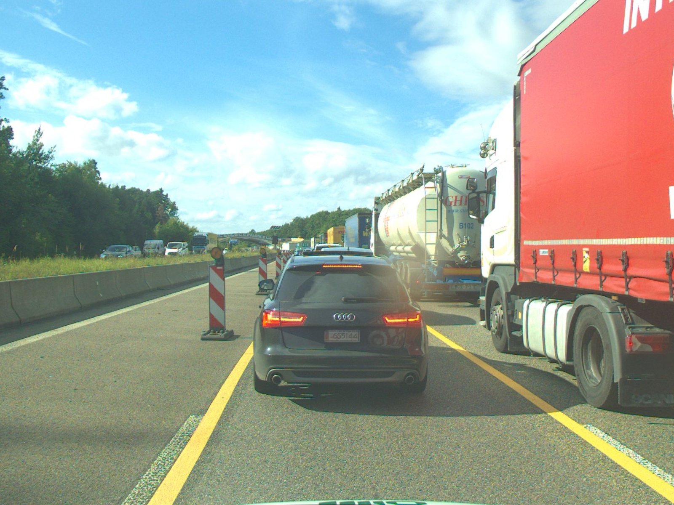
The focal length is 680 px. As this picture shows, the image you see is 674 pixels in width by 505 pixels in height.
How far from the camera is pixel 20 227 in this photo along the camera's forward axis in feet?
210

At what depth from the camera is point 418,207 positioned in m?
19.3

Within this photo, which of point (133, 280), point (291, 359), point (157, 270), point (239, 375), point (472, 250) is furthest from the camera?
point (157, 270)

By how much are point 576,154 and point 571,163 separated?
321 mm

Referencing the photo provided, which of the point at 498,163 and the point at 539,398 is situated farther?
the point at 498,163

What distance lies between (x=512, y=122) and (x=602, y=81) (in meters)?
3.32

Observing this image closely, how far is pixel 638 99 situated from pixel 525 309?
4.19m

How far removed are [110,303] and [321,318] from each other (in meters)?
13.8

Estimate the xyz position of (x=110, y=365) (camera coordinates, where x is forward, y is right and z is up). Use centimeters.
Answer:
(888, -296, -141)

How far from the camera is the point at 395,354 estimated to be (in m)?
6.46

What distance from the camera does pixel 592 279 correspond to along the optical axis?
6910 millimetres

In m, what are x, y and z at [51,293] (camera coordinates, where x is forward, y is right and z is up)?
(15.36, -6.45, -0.88)

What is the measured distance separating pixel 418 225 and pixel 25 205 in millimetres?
55147

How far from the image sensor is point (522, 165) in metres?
9.34

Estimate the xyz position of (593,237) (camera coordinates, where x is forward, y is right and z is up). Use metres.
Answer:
(6.85, 2.58, 0.14)

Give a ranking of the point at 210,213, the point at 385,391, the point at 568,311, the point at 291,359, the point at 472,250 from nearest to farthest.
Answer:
the point at 291,359
the point at 385,391
the point at 568,311
the point at 210,213
the point at 472,250

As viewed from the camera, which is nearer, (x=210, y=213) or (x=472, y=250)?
(x=210, y=213)

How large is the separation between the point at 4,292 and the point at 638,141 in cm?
1169

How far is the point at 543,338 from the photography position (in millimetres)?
8450

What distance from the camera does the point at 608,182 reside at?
6485 mm

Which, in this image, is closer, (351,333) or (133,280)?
(351,333)

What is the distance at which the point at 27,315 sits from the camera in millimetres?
13731

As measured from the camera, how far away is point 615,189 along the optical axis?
633 centimetres
